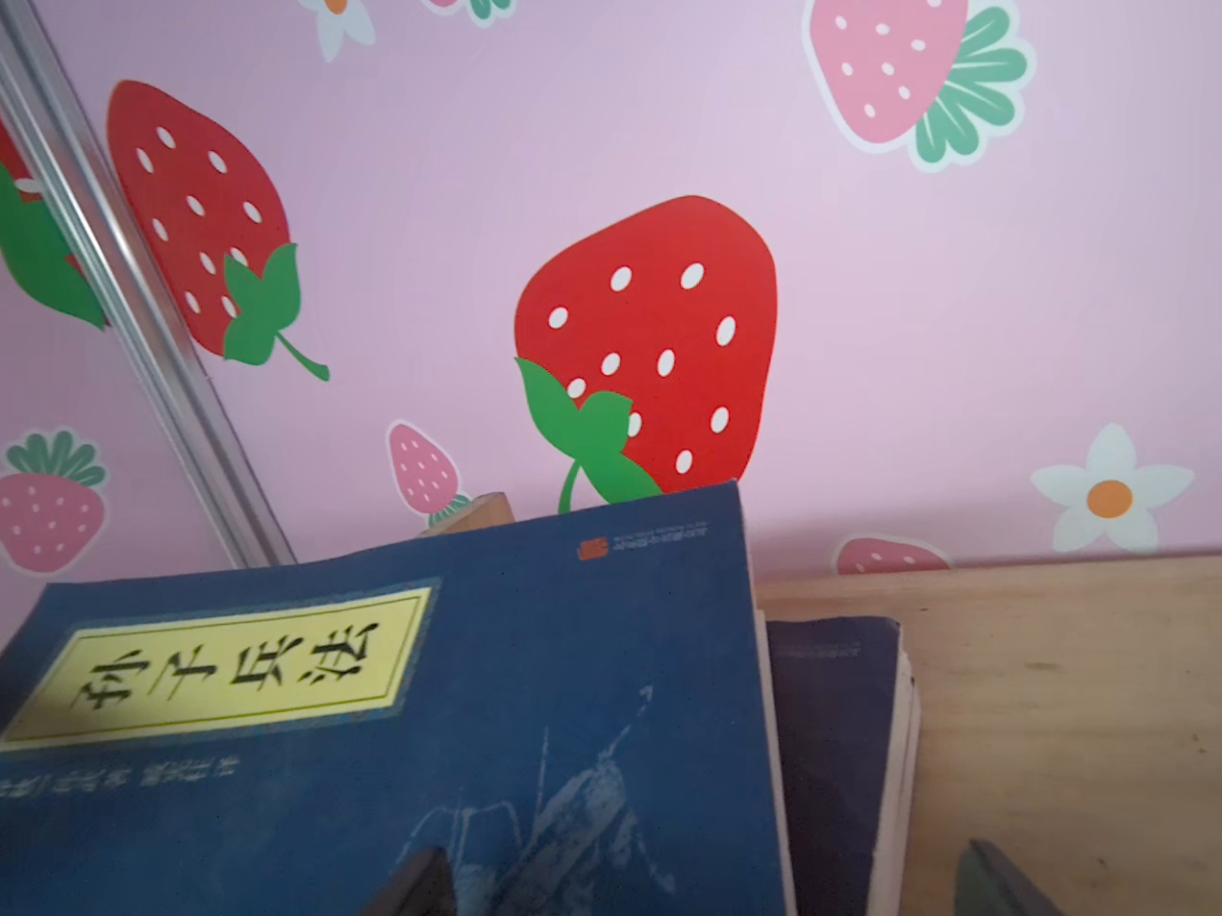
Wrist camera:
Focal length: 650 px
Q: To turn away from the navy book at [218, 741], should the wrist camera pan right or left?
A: Right
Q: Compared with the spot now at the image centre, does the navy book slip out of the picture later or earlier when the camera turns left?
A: Later
